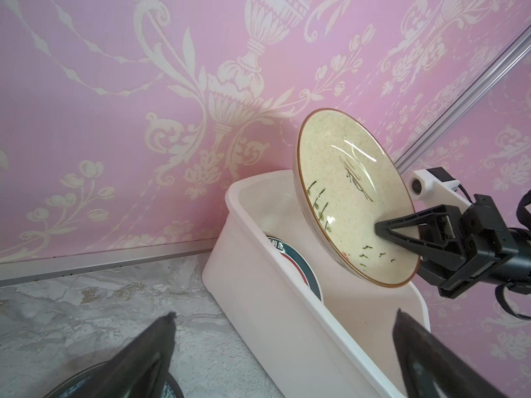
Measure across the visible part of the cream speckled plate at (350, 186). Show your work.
True size ~ 17.7 cm
Edge pixels: (307, 117), (402, 284)
Size in pixels = sqrt((402 - 307)**2 + (284 - 117)**2) = 192 px
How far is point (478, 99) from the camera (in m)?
0.592
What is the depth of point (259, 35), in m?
0.251
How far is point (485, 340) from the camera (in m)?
0.585
